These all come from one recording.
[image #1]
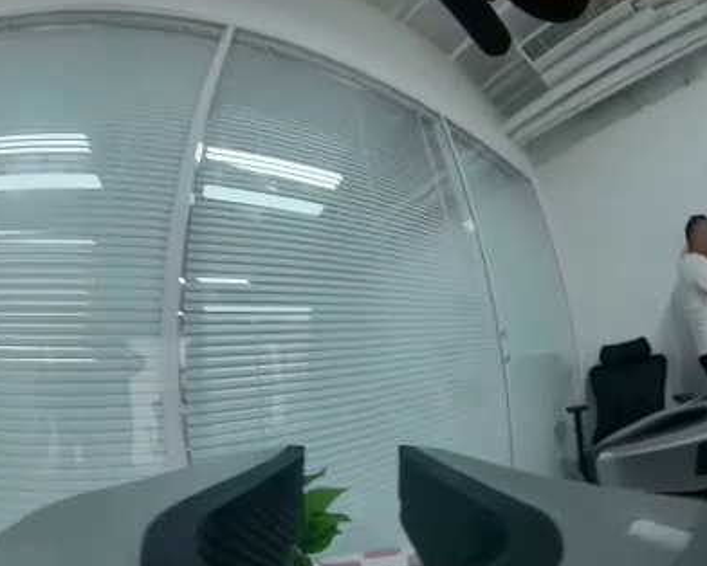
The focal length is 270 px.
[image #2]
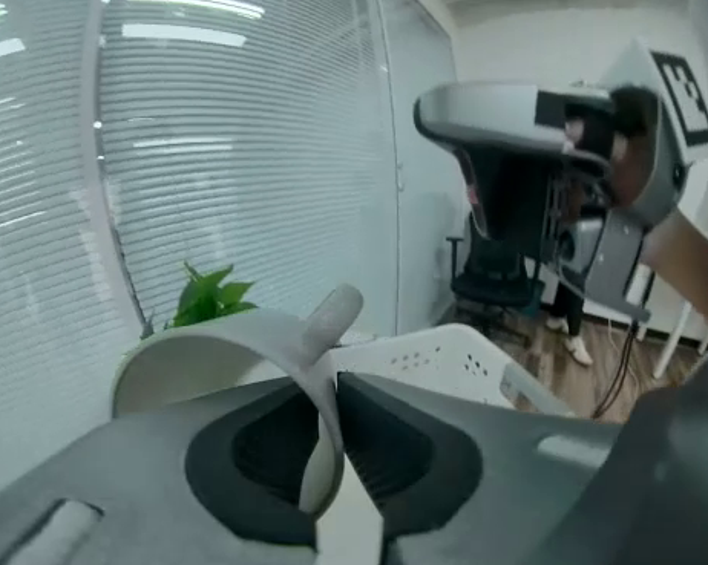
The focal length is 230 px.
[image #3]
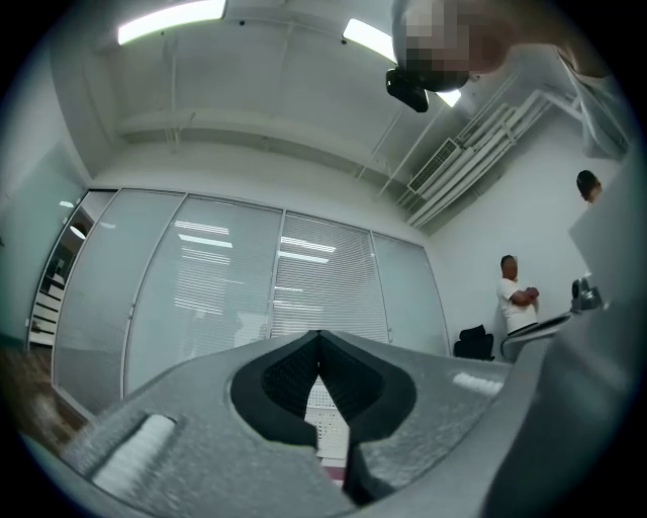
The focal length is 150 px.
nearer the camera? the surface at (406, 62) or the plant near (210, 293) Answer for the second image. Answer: plant near (210, 293)
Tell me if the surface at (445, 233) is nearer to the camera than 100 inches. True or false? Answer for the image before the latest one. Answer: True.
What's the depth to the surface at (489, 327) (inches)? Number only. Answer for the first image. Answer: 39.6
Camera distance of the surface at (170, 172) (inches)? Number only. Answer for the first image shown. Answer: 22.4
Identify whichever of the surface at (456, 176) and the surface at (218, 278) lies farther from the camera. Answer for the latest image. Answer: surface at (456, 176)
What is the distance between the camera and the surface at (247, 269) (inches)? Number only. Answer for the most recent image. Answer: 45.9
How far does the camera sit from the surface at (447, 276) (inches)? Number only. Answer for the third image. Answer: 77.0
